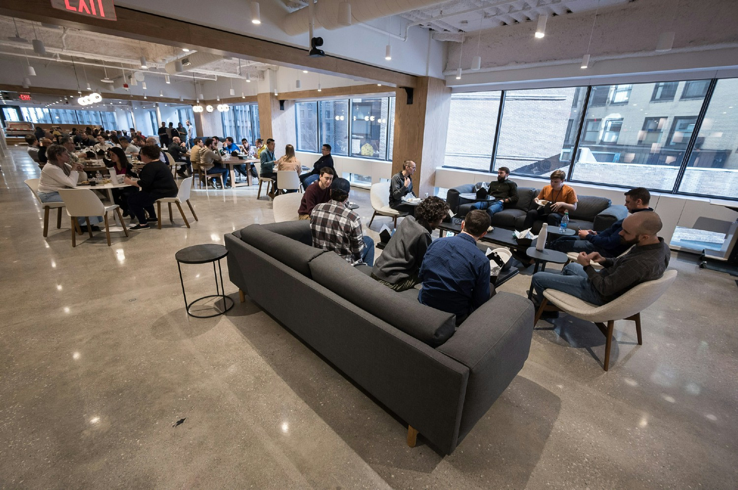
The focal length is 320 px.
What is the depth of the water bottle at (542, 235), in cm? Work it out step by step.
Edge pixels: (545, 222), (539, 250)
Actual size ≈ 30.1 cm
Apparent size = sqrt((545 - 539)^2 + (250 - 222)^2) = 29 px
Distance from the camera = focal length * actual size / apparent size = 320 * 30.1 / 29 = 332.1 cm
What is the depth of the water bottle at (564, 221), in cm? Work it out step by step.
Edge pixels: (567, 212), (561, 233)
Actual size ≈ 28.7 cm
Apparent size = sqrt((567 - 561)^2 + (233 - 212)^2) = 22 px
Distance from the camera = focal length * actual size / apparent size = 320 * 28.7 / 22 = 417.5 cm
